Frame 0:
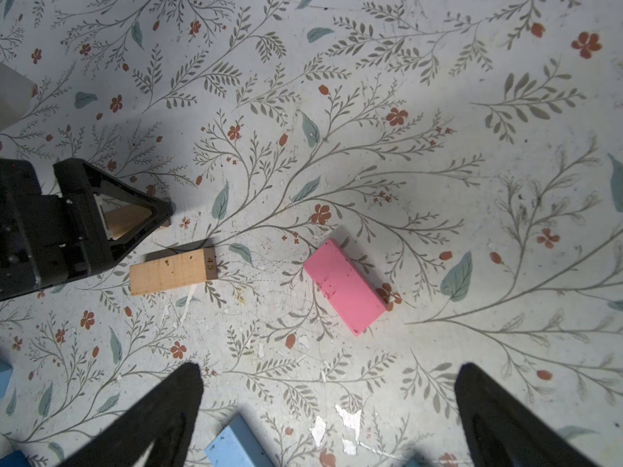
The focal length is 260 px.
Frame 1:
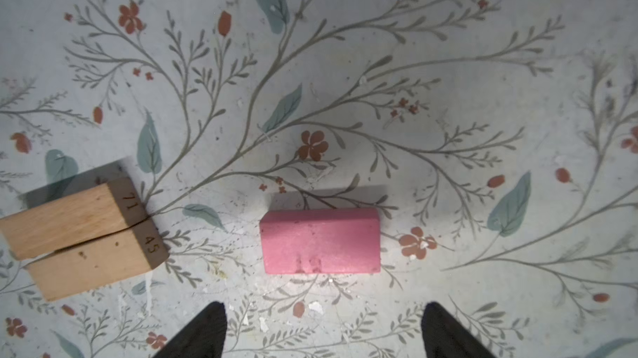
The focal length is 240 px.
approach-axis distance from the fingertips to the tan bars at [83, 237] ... 4 centimetres
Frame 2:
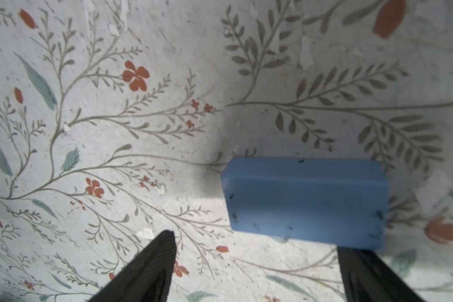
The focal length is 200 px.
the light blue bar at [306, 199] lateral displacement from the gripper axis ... right 2 centimetres
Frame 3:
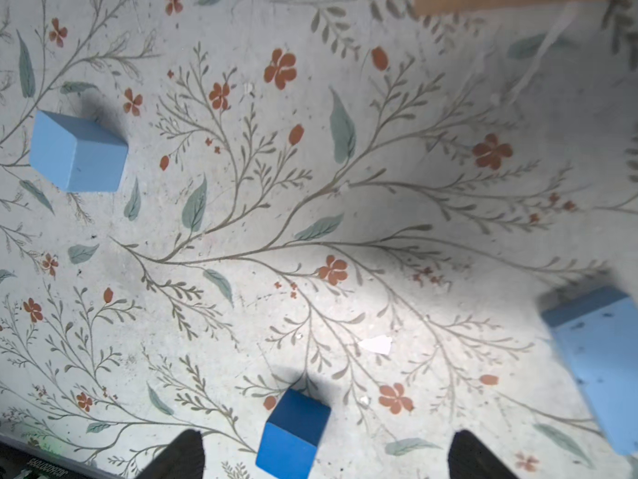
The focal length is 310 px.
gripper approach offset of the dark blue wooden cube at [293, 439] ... 4 centimetres
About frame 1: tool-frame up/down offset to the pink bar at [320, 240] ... up 1 centimetre
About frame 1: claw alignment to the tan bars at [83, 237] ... left 13 centimetres, up 0 centimetres
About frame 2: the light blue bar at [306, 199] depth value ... 8 centimetres
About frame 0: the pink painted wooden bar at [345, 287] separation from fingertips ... 9 centimetres
